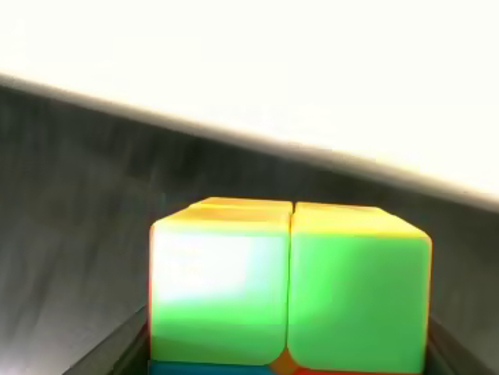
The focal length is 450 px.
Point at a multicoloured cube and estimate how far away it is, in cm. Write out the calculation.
Position in the image: (290, 293)
Edges: (149, 309), (426, 315)
Size in the image = √((426 − 149)² + (315 − 309)²) = 277 px
Actual size ≈ 5.1 cm
Depth = focal length × actual size ÷ size in the image = 450 × 5.1 ÷ 277 = 8.3 cm
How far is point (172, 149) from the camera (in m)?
0.270
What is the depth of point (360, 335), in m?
0.082
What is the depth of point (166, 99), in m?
0.185
